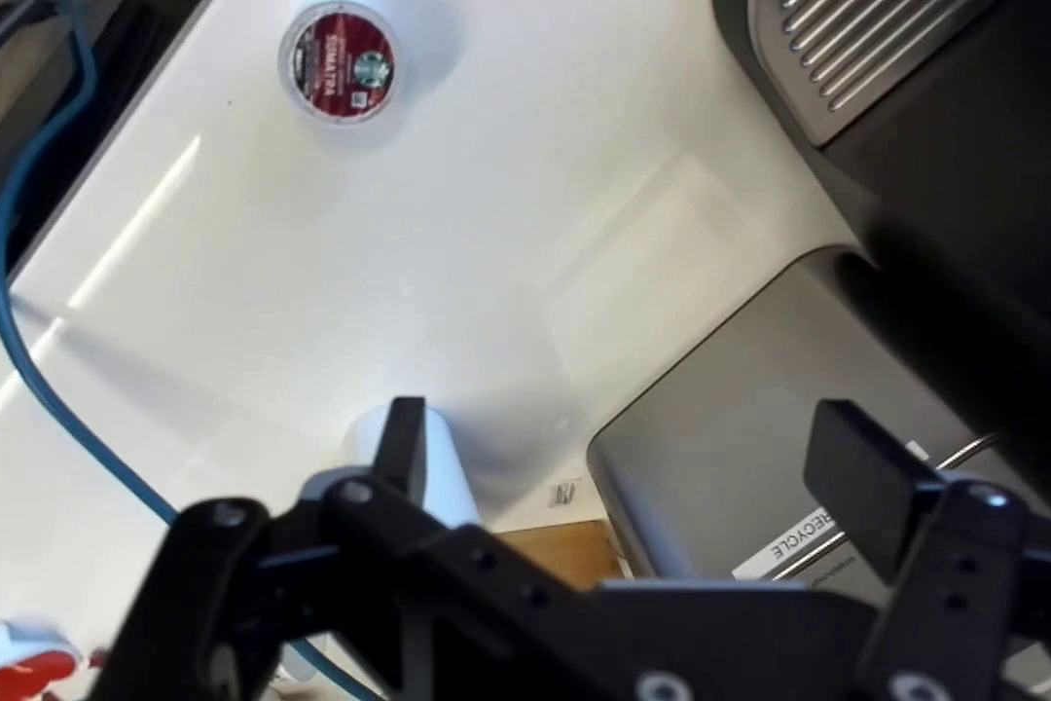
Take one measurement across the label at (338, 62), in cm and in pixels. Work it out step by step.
Actual size: about 4.2 cm
Edges: (289, 61), (394, 65)
Apparent size = sqrt((394 - 289)^2 + (65 - 61)^2) = 105 px
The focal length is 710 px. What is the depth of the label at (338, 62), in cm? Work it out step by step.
Depth = focal length * actual size / apparent size = 710 * 4.2 / 105 = 28.4 cm
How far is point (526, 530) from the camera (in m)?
0.59
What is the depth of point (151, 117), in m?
0.33
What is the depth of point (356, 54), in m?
0.29
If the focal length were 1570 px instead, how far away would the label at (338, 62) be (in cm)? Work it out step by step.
Depth = focal length * actual size / apparent size = 1570 * 4.2 / 105 = 62.8 cm
